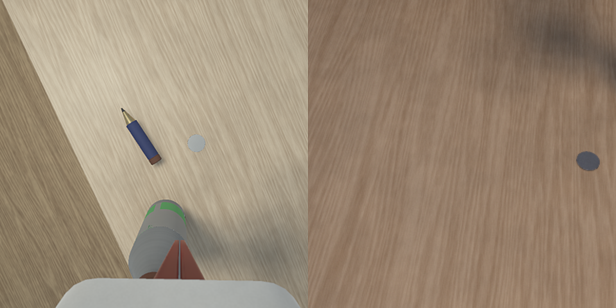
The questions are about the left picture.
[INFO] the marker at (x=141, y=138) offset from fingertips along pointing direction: 15.7 cm
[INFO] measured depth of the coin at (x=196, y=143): 32.2 cm
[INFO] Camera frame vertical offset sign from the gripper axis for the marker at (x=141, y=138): Up
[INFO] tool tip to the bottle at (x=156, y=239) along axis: 4.6 cm
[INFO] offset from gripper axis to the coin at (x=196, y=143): 2.3 cm right, 5.7 cm up
